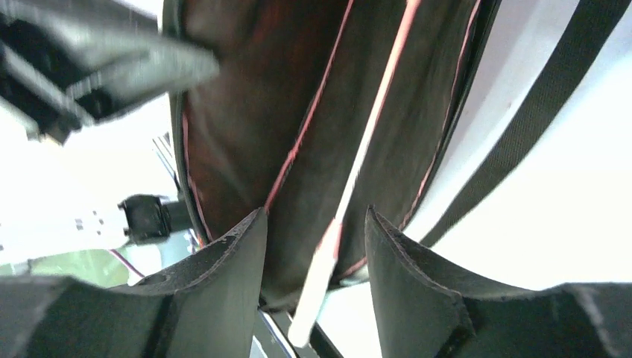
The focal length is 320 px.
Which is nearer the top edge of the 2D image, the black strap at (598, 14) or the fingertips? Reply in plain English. The black strap at (598, 14) is nearer the top of the 2D image than the fingertips.
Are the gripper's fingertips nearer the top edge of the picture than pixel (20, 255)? Yes.
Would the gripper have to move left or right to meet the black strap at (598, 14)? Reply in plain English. For alignment with the black strap at (598, 14), the direction of travel is right.
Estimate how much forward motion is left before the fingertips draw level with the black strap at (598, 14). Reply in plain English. The forward offset of the black strap at (598, 14) from the gripper's fingertips along the gripper's axis is 10.0 cm.
